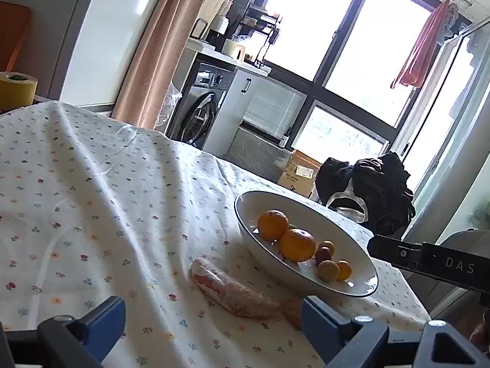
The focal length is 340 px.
(1) Looking at the picture, would you say the yellow tape roll is left or right of the white plate located at column 249, row 205? Return JSON.
Solution: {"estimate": "left"}
(2) The small orange located at column 298, row 244 needs to end up where the white plate located at column 249, row 205 is; how far left/right, up/down and forward/back should it go by the camera's axes? In mm, please. Use signs: + is right and up and forward. Return JSON.
Solution: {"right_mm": -54, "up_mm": 48, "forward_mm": 45}
(3) Hey, can you tell me if the small orange located at column 298, row 244 is wider than 20 millimetres? Return JSON.
Solution: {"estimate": true}
(4) When the small orange located at column 298, row 244 is moved to the yellow tape roll, is the motion up or down in the image? Return JSON.
Solution: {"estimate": "up"}
